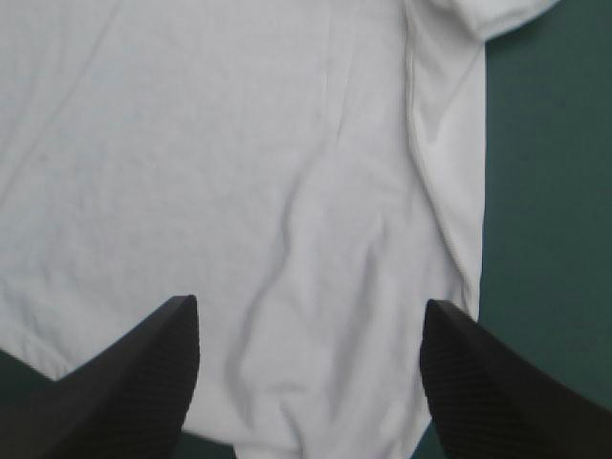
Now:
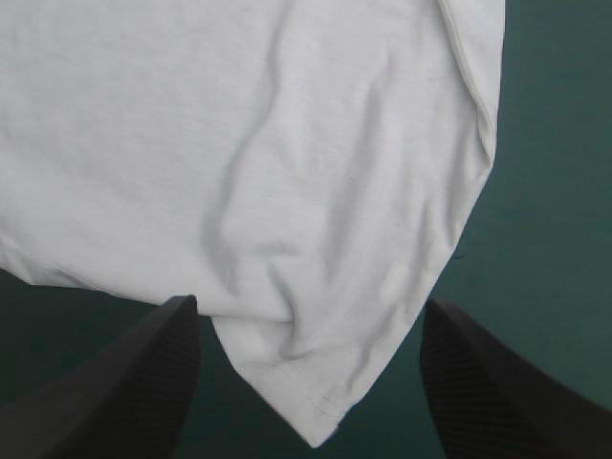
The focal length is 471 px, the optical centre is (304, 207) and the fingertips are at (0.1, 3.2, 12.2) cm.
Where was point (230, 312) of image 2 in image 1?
[249, 440]
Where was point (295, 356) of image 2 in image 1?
out of view
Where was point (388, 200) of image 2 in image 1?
[386, 346]
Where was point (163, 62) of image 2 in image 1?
[198, 224]
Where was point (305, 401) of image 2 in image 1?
out of view
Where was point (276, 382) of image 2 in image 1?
out of view
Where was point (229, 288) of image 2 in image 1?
[246, 421]
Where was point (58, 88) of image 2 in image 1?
[114, 242]
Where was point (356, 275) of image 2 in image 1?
[358, 413]
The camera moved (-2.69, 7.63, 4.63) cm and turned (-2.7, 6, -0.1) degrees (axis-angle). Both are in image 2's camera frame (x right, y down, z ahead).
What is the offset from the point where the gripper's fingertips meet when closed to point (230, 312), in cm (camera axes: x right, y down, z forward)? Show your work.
Same point in image 1: (249, 440)
Lens distortion: small
Corrected for the turn = (249, 440) rotated by (2.7, -6, 0.1) degrees = (200, 417)
Shift in y = 417 - 312 = 105 px
Pixels from centre = 417 - 207 = 210 px
Depth = (focal length * move down - pixels from centre * move ahead) / shift = (471 * 7.63 - 210 * 4.63) / 105 = (3593.73 - 972.3) / 105 = 2621.43 / 105 = 25.0 cm
Right of the camera = (x - centre x) * depth / focal length = (230 - 304) * 25.0 / 471 = -3.9 cm
Down from the camera = (y - centre y) * depth / focal length = (312 - 207) * 25.0 / 471 = 5.6 cm
From the fingertips = (right, down, depth) - fingertips = (-3.9, 5.6, 25.0) - (0.1, 3.2, 12.2) = (-4.0, 2.4, 12.8) cm
If I closed now, would that point be between the fingertips? no
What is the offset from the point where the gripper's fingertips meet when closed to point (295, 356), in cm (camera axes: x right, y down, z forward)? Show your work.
Same point in image 1: out of view, so can't triangulate
Depth: about 25.2 cm
Right of the camera = (x - centre x) * depth / focal length = (295 - 304) * 25.2 / 471 = -0.5 cm
Down from the camera = (y - centre y) * depth / focal length = (356 - 207) * 25.2 / 471 = 8.0 cm
From the fingertips = (right, down, depth) - fingertips = (-0.5, 8.0, 25.2) - (0.1, 3.2, 12.2) = (-0.6, 4.8, 13.0) cm
If I closed now, would that point be between the fingertips? no
